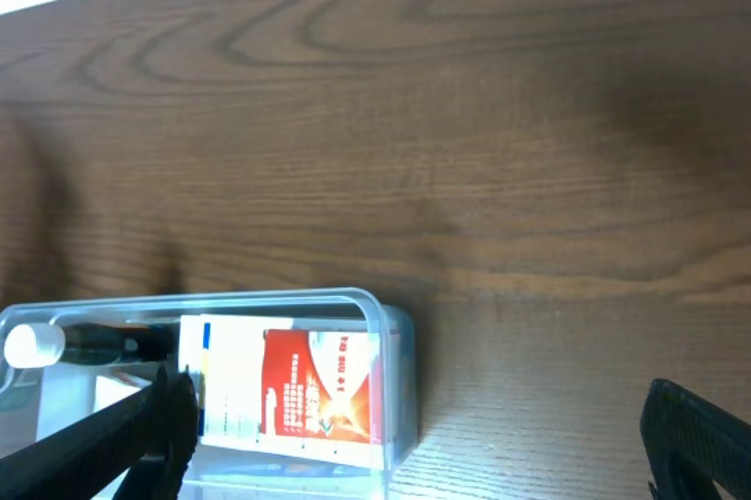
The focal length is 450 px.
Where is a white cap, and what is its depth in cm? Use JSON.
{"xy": [35, 340], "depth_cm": 30.2}
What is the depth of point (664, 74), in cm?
31.1
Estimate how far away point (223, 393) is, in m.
0.345
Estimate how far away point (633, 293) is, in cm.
29.9
